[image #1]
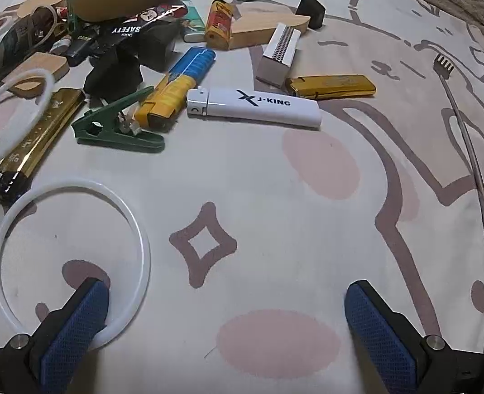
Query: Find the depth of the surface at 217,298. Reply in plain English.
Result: Close to 103 millimeters.
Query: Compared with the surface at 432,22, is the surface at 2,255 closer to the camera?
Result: yes
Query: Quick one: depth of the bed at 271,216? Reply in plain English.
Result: I'd estimate 125 millimeters.
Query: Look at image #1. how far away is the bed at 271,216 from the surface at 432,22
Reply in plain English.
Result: roughly 535 millimeters
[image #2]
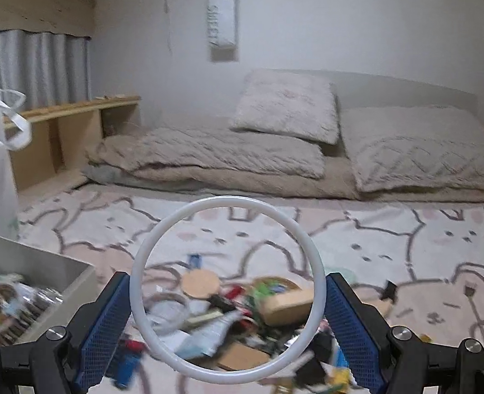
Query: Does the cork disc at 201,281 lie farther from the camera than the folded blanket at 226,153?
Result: no
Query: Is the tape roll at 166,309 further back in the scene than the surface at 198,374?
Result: yes
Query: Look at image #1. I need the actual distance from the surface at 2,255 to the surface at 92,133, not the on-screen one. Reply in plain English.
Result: The distance is about 79 millimeters.
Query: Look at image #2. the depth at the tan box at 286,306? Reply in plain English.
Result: The tan box at 286,306 sits about 331 millimeters away.
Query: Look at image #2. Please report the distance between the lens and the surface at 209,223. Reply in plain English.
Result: Maybe 675 millimeters.
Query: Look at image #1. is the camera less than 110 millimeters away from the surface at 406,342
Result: yes
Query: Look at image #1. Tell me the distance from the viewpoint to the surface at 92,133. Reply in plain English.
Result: I'd estimate 130 millimeters.
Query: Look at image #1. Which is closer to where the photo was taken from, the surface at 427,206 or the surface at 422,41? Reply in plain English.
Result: Closer: the surface at 427,206
